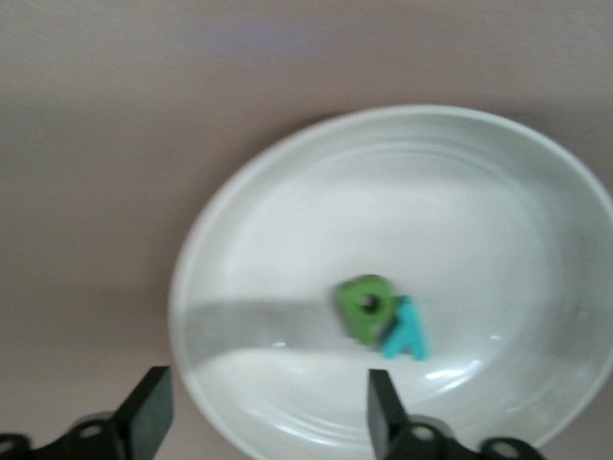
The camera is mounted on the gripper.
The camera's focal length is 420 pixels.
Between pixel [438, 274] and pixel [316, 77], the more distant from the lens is pixel [438, 274].
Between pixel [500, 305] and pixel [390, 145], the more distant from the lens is pixel [500, 305].
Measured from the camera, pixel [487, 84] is 6.8 inches away.
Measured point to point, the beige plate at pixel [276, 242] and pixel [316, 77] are 2.8 inches apart.
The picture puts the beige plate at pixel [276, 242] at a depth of 7.4 inches.
